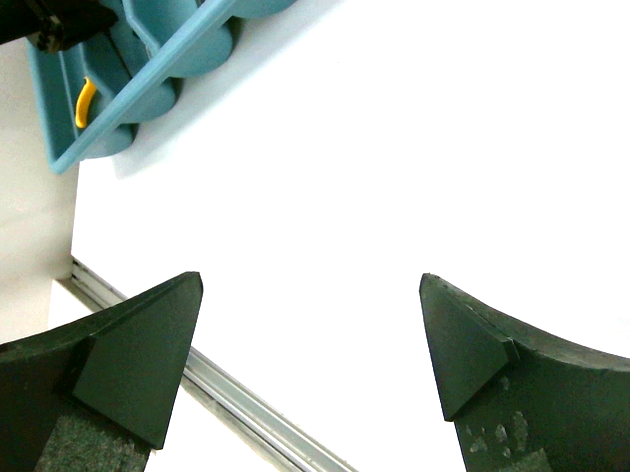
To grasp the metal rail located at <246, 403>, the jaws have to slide left.
